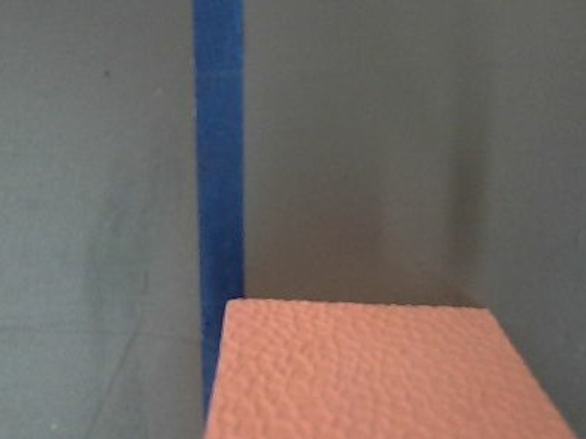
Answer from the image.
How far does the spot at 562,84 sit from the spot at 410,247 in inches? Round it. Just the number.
2
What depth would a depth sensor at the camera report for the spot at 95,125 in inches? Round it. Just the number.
6
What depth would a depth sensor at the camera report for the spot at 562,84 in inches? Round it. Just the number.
6
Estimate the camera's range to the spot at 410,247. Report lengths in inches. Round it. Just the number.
6
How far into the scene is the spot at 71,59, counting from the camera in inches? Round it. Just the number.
6
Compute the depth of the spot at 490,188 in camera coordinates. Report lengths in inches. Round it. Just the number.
6
